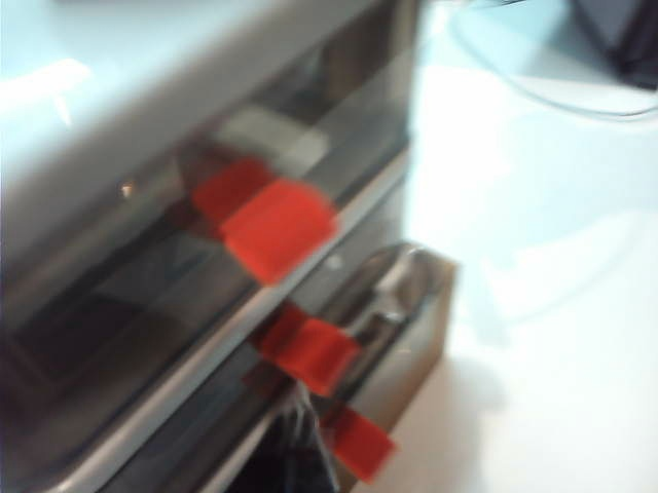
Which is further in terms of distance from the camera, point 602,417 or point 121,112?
point 602,417

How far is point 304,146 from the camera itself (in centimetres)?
9.9

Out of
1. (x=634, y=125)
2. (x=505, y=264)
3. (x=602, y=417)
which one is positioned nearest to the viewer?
(x=602, y=417)

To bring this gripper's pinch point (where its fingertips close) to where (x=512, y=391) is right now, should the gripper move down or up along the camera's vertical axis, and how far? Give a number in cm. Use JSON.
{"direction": "down", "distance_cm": 4.7}

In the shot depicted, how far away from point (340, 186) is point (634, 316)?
267 millimetres

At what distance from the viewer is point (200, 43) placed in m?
0.070

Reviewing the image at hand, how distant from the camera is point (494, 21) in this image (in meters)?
0.553

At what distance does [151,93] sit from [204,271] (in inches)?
1.43

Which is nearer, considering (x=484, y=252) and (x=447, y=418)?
(x=447, y=418)

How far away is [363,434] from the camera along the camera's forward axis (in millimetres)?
158

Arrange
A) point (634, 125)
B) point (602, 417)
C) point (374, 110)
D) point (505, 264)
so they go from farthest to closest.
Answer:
point (634, 125) > point (505, 264) > point (602, 417) > point (374, 110)

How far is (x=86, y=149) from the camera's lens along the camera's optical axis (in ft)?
0.204

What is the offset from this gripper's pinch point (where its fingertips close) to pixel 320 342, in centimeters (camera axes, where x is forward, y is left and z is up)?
(2.9, -0.5, 1.3)

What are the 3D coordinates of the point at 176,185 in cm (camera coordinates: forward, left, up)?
(7.7, 2.7, 1.0)

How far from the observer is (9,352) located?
2.68 inches

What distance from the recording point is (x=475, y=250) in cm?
34.4

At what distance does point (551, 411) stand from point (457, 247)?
0.128 m

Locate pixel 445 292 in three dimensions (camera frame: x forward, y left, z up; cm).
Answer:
(22.9, -5.3, -2.2)

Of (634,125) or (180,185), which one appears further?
(634,125)

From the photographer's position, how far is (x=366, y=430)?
0.519ft

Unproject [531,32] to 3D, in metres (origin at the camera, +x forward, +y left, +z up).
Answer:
(0.526, -0.217, 0.242)

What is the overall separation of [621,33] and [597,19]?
40 millimetres

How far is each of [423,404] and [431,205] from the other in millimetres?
162

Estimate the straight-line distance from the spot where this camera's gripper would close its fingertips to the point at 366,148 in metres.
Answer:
0.069

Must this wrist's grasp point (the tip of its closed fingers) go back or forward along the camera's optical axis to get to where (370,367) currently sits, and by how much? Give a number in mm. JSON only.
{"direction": "forward", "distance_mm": 82}

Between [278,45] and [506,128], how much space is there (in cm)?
38.9

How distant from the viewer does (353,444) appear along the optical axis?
0.511ft
